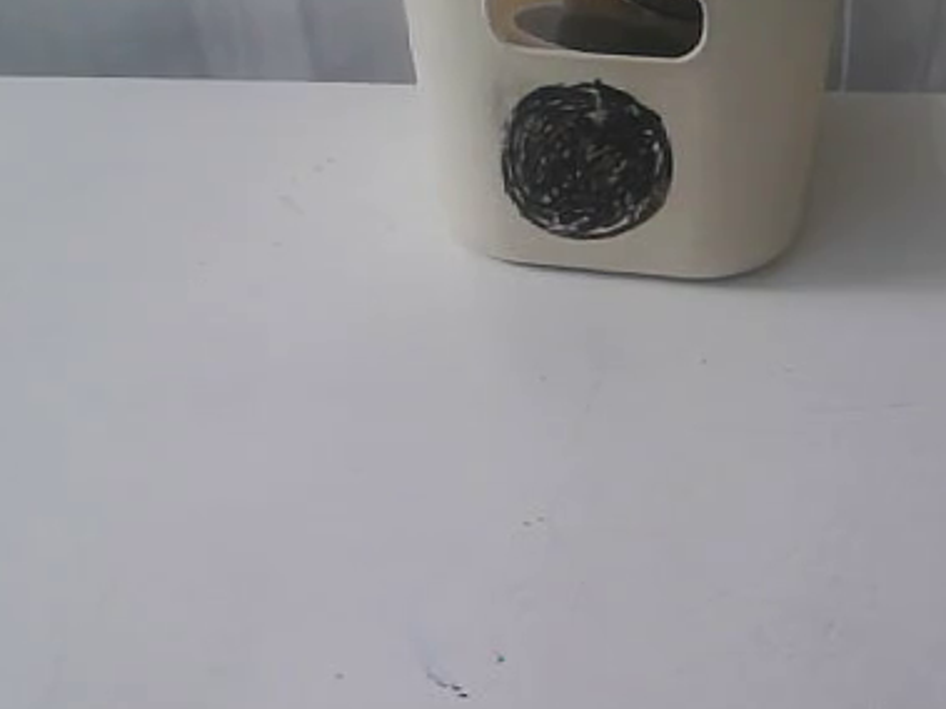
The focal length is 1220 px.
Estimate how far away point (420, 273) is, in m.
0.512
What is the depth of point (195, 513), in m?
0.385
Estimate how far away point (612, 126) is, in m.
0.453
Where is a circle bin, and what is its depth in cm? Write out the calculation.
Pixel: (622, 126)
Edges: (433, 129), (814, 129)
Span in the image = 814 - 433 = 381 px
Physical span ≈ 14.8 cm
Depth = focal length × physical span / span in the image = 1220 × 14.8 / 381 = 47.4 cm
